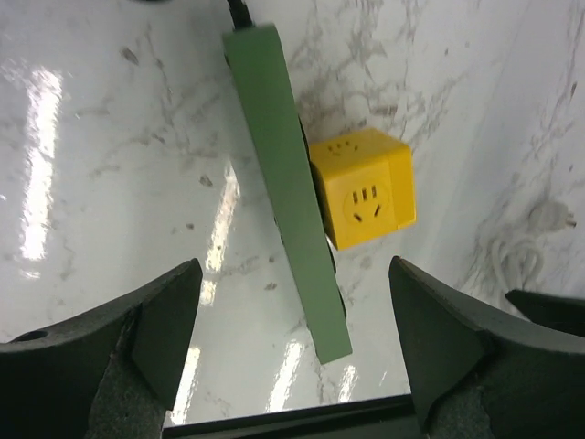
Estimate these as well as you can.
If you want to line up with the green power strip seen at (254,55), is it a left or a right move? Left.
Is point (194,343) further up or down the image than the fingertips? Down.
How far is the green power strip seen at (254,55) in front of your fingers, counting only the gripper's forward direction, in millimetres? 91 mm.
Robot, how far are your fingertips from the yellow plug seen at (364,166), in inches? 3.7 in.
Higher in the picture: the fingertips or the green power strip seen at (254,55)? The green power strip seen at (254,55).
